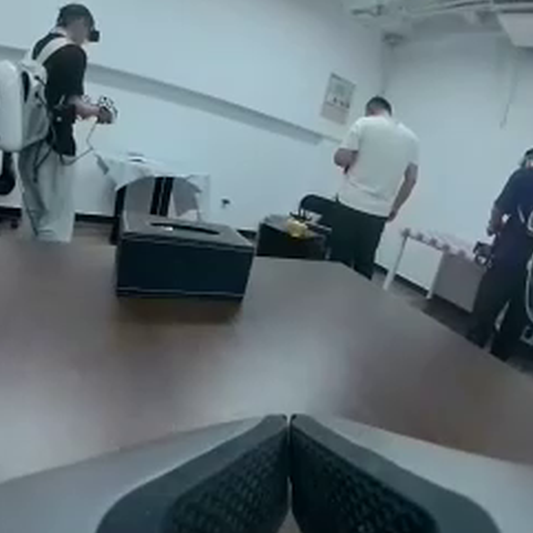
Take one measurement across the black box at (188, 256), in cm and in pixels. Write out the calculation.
Physical size ≈ 20.2 cm
Edge pixels: (115, 253), (250, 259)
Size in the image = √((250 - 115)² + (259 - 253)²) = 135 px
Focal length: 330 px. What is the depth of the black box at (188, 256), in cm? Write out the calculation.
Distance = focal length × physical size / size in the image = 330 × 20.2 / 135 = 49.4 cm
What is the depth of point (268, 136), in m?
3.06
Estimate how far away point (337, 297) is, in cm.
68.4
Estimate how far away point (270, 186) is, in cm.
322.5
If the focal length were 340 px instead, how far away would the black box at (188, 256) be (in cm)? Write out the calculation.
Distance = focal length × physical size / size in the image = 340 × 20.2 / 135 = 50.9 cm
